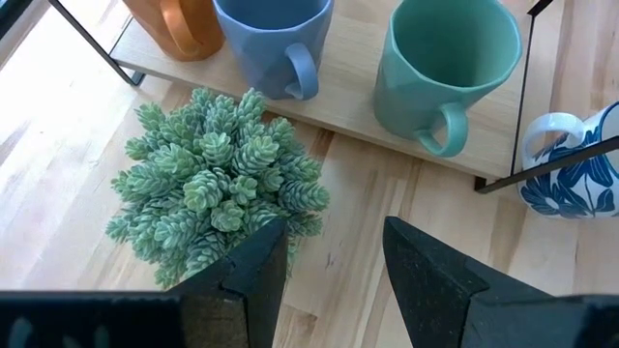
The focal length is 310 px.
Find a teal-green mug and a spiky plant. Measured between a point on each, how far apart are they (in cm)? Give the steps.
Teal-green mug: pixel (452, 51), depth ≈ 26.0 cm
Spiky plant: pixel (224, 175), depth ≈ 18.5 cm
Difference across the image ≈ 19.8 cm
Depth difference = 26.0 - 18.5 = 7.5 cm
Distance = √(difference across the image² + depth difference²) = √(19.8² + 7.5²) = 21.2 cm
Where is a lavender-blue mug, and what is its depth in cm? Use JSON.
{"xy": [282, 20], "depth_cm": 28.9}
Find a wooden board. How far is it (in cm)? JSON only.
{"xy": [338, 111], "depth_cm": 29.5}
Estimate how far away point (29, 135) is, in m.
0.327
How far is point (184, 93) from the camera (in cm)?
34.7
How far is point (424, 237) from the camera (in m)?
0.088
